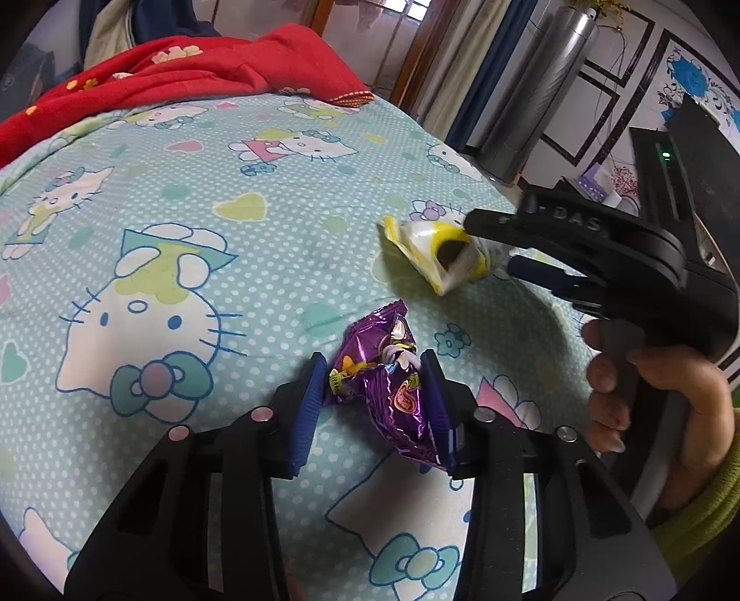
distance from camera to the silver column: 150.5 centimeters
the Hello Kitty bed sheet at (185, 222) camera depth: 14.3 centimeters
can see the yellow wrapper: Yes
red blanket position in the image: (194, 79)
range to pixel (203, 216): 15.1 centimeters
